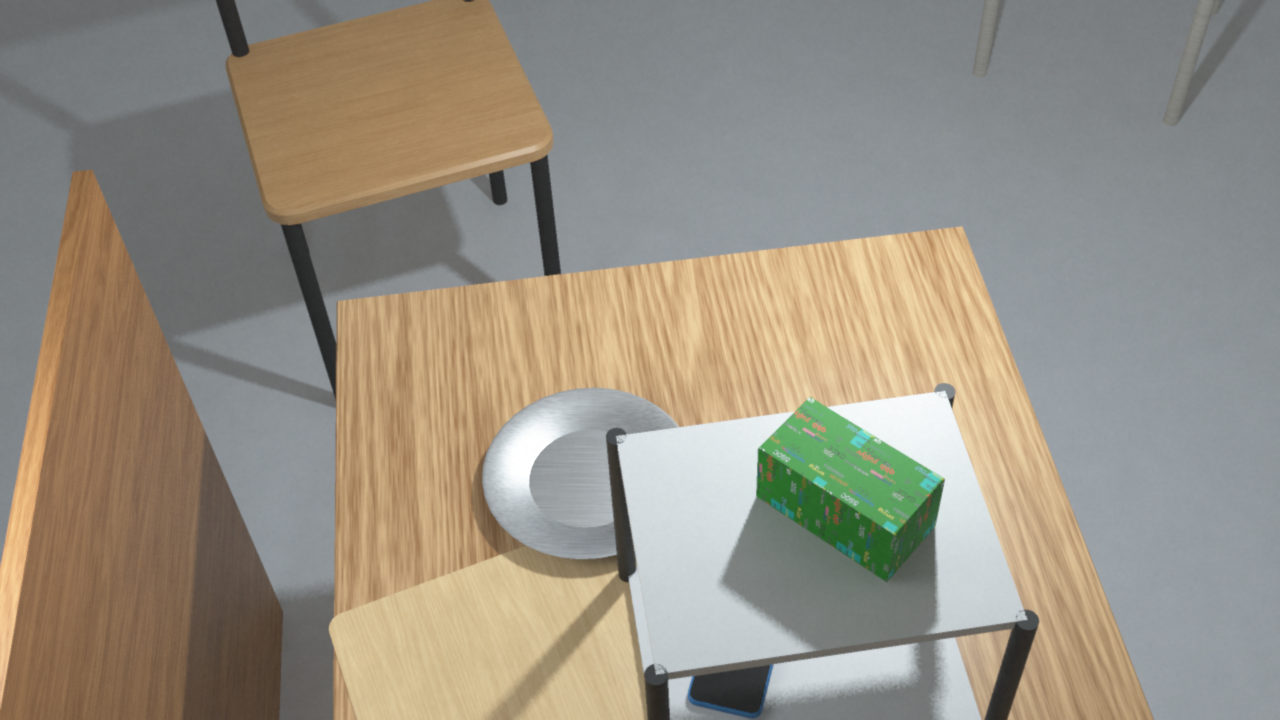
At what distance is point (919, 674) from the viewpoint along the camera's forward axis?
4.449 ft

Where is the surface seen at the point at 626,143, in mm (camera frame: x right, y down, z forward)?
(-26, -422, 2867)

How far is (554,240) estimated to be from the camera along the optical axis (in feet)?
7.677

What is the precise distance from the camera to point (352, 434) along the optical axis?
5.185ft

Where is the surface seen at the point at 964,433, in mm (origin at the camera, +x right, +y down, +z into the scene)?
(342, 78, 1549)

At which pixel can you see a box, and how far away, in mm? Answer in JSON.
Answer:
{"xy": [848, 488], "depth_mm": 1152}

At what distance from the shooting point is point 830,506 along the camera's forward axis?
45.69 inches

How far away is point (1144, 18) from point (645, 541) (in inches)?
90.19

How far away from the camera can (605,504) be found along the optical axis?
150.2cm

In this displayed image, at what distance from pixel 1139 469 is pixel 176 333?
1641 millimetres

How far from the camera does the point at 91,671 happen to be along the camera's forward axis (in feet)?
4.411

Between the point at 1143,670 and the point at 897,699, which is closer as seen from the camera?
the point at 897,699

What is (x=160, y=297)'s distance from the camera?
2.646 metres

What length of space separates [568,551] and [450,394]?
259 mm

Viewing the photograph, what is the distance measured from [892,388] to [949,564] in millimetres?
431

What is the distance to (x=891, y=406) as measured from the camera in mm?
1290

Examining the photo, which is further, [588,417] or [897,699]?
[588,417]

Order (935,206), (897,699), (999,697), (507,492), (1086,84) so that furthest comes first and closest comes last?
(1086,84)
(935,206)
(507,492)
(897,699)
(999,697)
